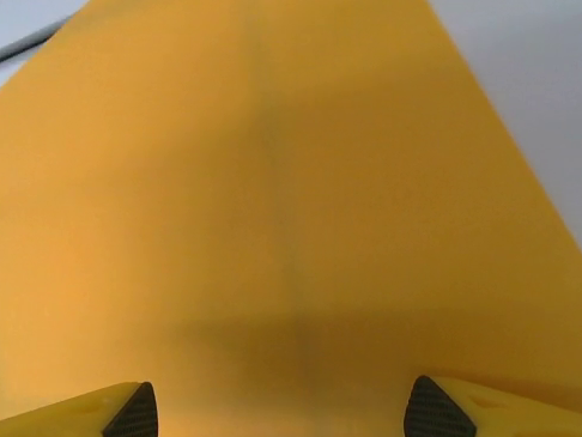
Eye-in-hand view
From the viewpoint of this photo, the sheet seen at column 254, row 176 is 104 millimetres away.
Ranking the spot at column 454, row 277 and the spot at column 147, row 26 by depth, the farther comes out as the spot at column 147, row 26.
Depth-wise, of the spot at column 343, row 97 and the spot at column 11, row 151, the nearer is the spot at column 343, row 97.
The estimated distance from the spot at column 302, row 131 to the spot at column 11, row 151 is 88 millimetres.
